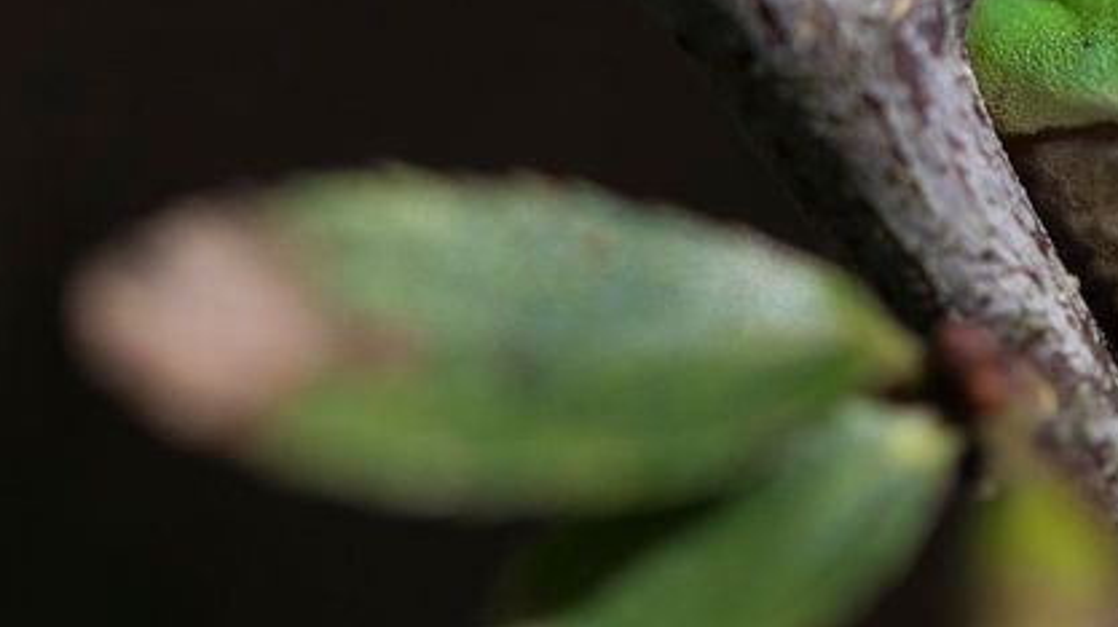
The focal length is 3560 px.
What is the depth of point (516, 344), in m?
0.061
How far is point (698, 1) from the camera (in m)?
0.070
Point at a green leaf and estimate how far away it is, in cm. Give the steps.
Pixel: (475, 338)
Opposite edges: (73, 314), (918, 363)
Apparent size = √((918 − 73)² + (363 − 314)²) = 846 px
Physical size ≈ 1.4 cm
Distance from the camera = focal length × physical size / apparent size = 3560 × 1.4 / 846 = 5.9 cm
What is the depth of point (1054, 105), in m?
0.089
